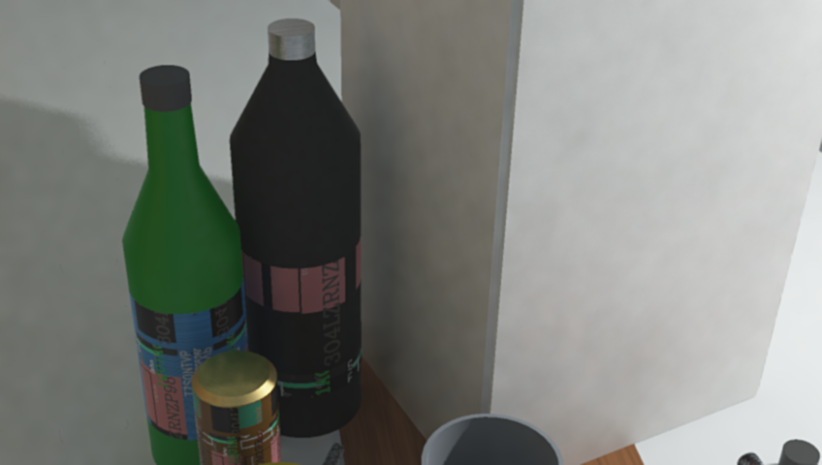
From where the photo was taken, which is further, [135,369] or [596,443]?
[135,369]

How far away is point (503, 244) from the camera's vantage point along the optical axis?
676 mm

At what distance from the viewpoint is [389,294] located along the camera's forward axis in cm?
84.3

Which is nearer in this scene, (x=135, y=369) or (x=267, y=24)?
(x=135, y=369)

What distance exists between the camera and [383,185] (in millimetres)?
803

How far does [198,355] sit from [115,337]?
224 mm

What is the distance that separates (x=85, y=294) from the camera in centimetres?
99.3

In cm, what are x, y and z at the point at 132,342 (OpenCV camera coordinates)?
(-23.3, 9.2, 93.8)

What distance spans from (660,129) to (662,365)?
0.205 metres

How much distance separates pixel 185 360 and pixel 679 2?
1.269 ft

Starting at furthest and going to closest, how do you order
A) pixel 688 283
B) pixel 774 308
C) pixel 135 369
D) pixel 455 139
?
pixel 135 369
pixel 774 308
pixel 688 283
pixel 455 139

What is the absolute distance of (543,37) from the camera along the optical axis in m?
0.610

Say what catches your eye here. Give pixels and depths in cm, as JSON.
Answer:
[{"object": "bottle", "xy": [300, 233], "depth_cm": 74.6}]

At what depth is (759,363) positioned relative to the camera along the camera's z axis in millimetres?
876

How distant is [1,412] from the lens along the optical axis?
2.831 ft

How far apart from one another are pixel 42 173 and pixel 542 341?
65.0cm

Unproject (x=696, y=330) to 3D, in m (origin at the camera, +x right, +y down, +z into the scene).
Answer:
(0.207, 0.071, 0.814)

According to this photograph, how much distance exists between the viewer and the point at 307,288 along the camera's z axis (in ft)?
2.528
